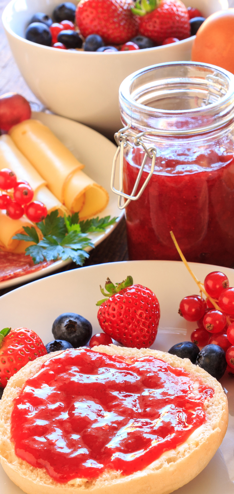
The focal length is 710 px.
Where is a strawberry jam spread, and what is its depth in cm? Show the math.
Pixel: (104, 413)
Edges: (11, 427), (211, 395)
Apparent size = √((211 − 11)² + (427 − 395)²) = 203 px
True size ≈ 7.5 cm
Depth = focal length × true size / apparent size = 710 × 7.5 / 203 = 26.2 cm
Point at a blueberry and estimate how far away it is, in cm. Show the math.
Pixel: (72, 329)
Edges: (53, 322), (91, 336)
Apparent size = √((91 − 53)² + (336 − 322)²) = 40 px
True size ≈ 1.8 cm
Depth = focal length × true size / apparent size = 710 × 1.8 / 40 = 31.9 cm
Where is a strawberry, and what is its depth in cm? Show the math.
Pixel: (129, 313)
Edges: (108, 278), (148, 347)
Apparent size = √((148 − 108)² + (347 − 278)²) = 80 px
True size ≈ 3.4 cm
Depth = focal length × true size / apparent size = 710 × 3.4 / 80 = 30.2 cm
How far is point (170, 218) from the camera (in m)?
0.326
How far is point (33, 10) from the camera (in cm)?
44.7
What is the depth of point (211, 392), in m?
0.276
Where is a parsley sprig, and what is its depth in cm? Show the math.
Pixel: (62, 237)
Edges: (14, 238), (115, 220)
Apparent size = √((115 − 14)² + (238 − 220)²) = 103 px
True size ≈ 5.2 cm
Depth = focal length × true size / apparent size = 710 × 5.2 / 103 = 35.8 cm
